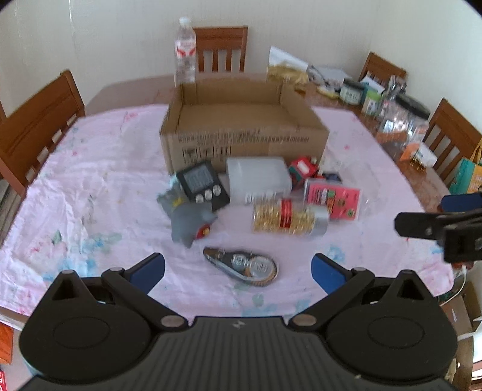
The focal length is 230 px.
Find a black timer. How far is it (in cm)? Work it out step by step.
Location: (199, 181)
Edge pixels: (191, 166), (215, 210)
Size in pixels = sqrt((215 - 191)**2 + (210 - 166)**2) = 50 px
True size ~ 6.7 cm
Depth = focal length * true size / size in pixels = 230 * 6.7 / 50 = 30.8 cm
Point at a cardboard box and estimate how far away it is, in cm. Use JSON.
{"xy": [214, 120], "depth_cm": 43.1}
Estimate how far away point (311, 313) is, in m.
0.06
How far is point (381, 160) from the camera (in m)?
0.41
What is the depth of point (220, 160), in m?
0.32
